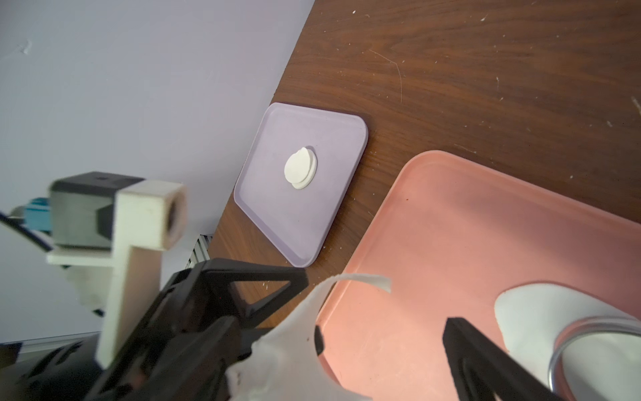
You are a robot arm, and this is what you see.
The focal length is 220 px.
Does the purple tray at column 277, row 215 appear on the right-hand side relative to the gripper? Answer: No.
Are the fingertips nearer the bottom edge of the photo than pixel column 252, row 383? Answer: No.
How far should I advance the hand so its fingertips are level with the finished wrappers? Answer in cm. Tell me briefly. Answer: Roughly 30.8 centimetres.
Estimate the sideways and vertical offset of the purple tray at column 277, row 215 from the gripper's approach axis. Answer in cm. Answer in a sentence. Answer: You'd move 9.7 centimetres left and 11.0 centimetres down.
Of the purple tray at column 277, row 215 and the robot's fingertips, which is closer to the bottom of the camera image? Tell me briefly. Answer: The robot's fingertips are closer to the bottom edge than the purple tray at column 277, row 215.
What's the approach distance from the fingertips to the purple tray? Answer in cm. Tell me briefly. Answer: 29.2 centimetres ahead.
